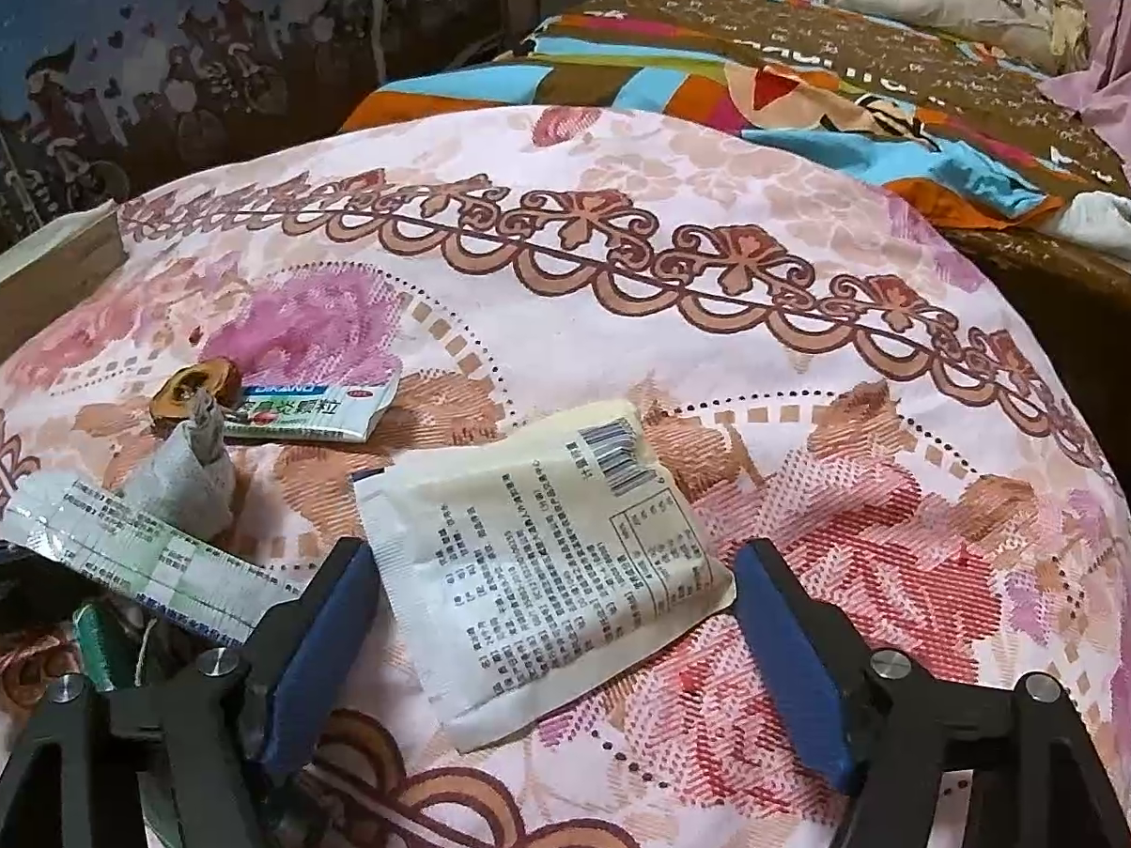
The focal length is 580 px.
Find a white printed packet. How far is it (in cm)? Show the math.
Pixel: (544, 555)
Opposite edges: (400, 630), (671, 475)
Size in pixels = √((671 − 400)² + (630 − 475)²) = 312 px
Actual size ≈ 6.3 cm
Distance = focal length × actual size / size in pixels = 580 × 6.3 / 312 = 11.7 cm
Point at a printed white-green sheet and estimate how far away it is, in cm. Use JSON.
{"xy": [148, 555], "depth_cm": 9.1}
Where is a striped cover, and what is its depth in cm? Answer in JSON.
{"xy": [742, 77], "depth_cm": 53.2}
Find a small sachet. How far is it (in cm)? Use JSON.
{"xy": [308, 410], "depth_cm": 13.8}
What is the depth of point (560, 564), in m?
0.109
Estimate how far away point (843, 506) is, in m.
0.116
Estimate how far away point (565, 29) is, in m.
0.749
